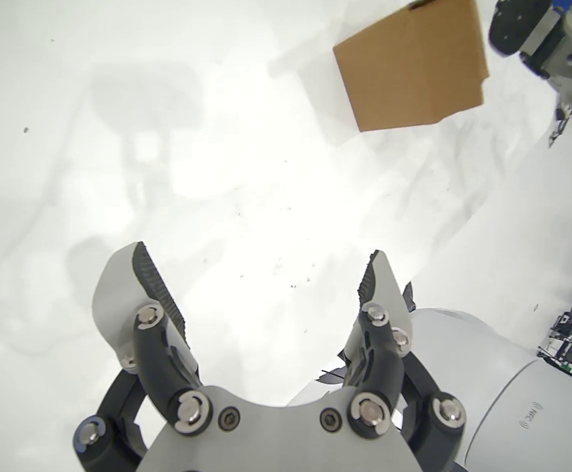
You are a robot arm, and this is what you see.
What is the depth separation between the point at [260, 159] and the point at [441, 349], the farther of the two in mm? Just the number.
171
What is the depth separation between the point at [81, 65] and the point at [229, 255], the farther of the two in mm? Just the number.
84
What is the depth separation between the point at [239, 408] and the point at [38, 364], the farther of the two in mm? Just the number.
115
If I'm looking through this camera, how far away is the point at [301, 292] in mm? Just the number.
284
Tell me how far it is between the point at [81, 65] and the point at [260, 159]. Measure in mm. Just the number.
136
